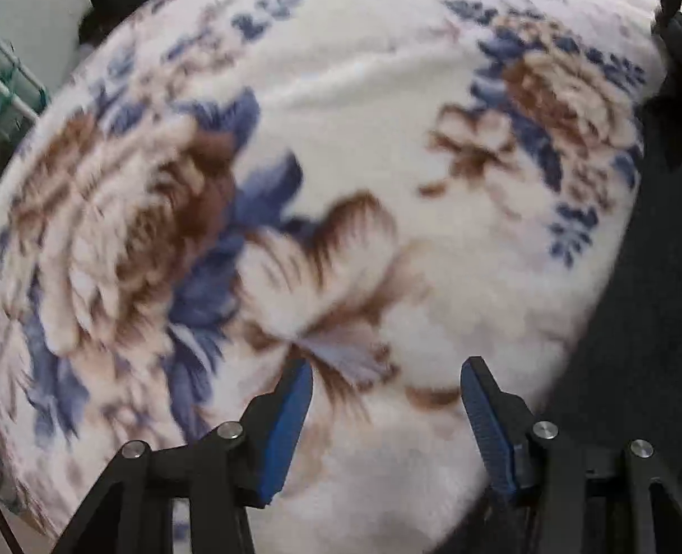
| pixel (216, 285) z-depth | 7 in |
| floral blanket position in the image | (360, 128) |
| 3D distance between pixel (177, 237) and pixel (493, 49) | 10 in |
